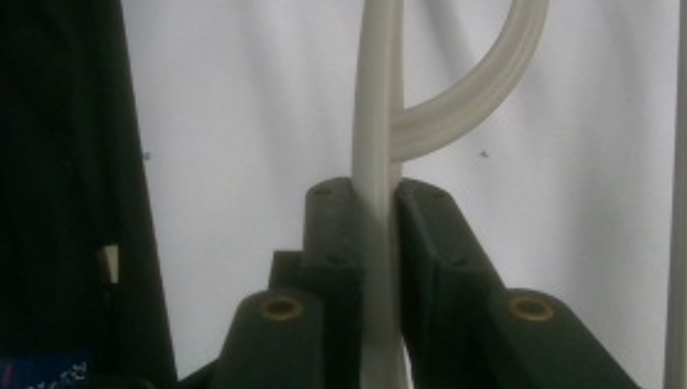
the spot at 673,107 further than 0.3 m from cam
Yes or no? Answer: No.
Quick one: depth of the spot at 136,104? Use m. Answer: The camera is 0.224 m from the spot at 136,104.
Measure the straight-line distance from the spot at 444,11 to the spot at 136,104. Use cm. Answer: The distance is about 13.2 cm.
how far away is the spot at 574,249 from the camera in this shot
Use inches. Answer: The depth is 7.0 in.
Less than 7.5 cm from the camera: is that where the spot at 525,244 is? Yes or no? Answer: No.
